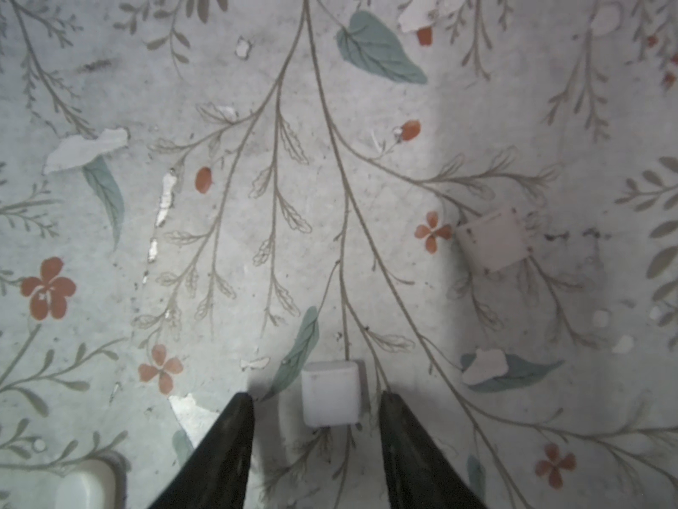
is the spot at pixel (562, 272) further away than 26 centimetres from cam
No
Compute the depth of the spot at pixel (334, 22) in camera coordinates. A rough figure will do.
9 centimetres
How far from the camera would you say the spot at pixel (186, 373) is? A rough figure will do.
9 centimetres
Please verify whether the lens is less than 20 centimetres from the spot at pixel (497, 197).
Yes
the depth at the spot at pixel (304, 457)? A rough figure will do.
10 centimetres
